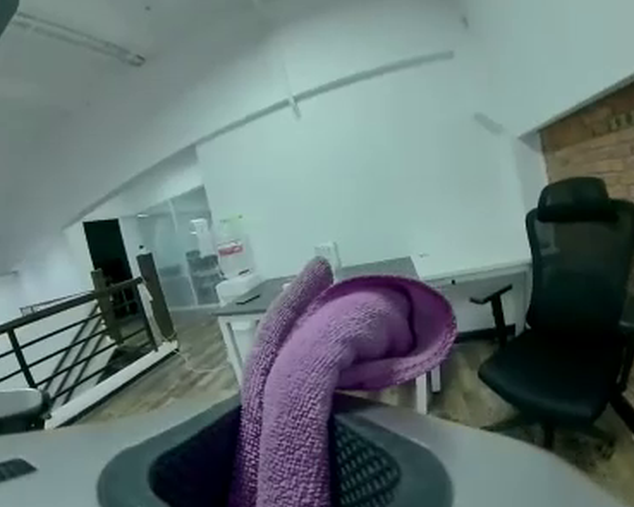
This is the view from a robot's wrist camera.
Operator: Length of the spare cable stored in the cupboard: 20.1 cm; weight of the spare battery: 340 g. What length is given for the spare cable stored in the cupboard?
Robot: The spare cable's length is given as 20.1 cm.
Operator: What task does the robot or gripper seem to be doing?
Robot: It seems to be putting a purple cloth into a dark mesh container or taking it out.
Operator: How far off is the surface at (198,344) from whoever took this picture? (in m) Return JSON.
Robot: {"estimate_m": 2.86}
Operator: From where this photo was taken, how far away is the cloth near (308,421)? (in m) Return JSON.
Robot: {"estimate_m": 0.07}
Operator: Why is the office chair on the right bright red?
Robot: The office chair on the right is black, not red.
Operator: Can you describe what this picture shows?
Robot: A purple cloth is bunched up over a dark mesh container on a pale table, in a white-walled office with desks, a black office chair, a water dispenser and a railing.
